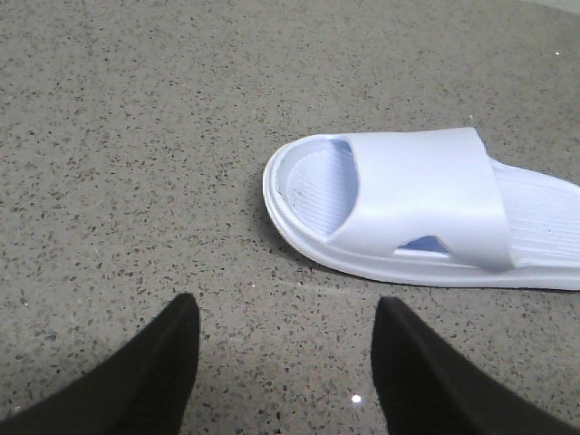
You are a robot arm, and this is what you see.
Q: How far is the spot at <64, 203> from me, looking through this camera?
A: 0.239 meters
Q: What is the distance between the spot at <275, 53> and the spot at <64, 203>, measured point to point?
A: 0.203 meters
Q: Checking: how far is the spot at <411, 387> from my camera right now?
A: 0.088 meters
